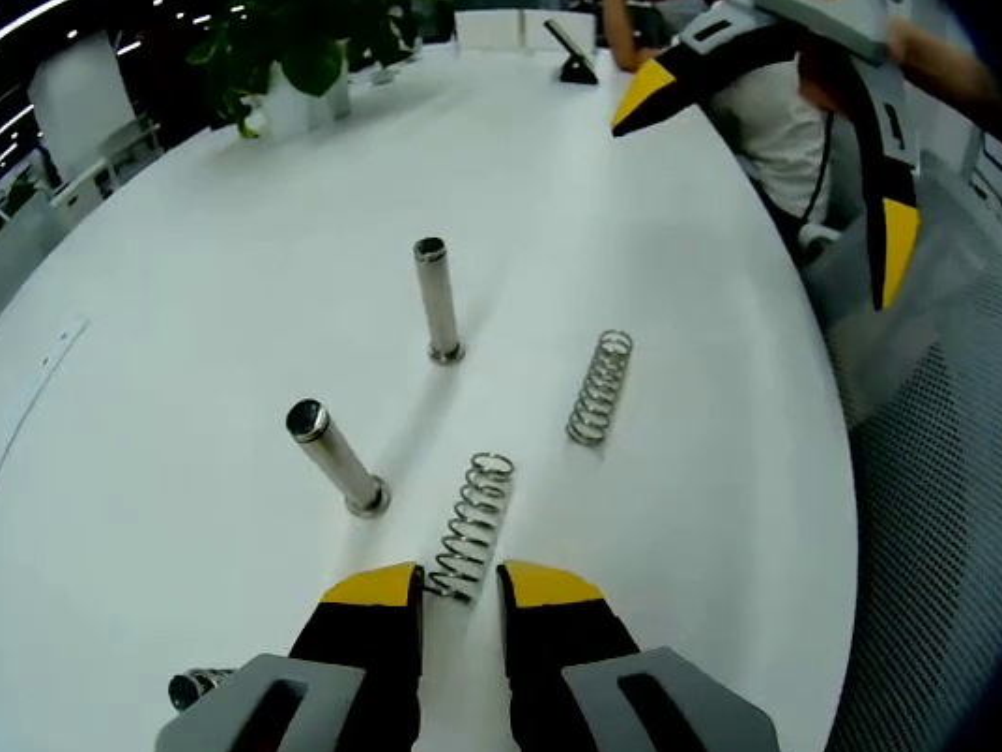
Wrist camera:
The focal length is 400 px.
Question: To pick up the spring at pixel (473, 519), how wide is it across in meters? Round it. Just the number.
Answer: 0.02

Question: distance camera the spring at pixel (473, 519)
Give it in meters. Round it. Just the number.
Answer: 0.14

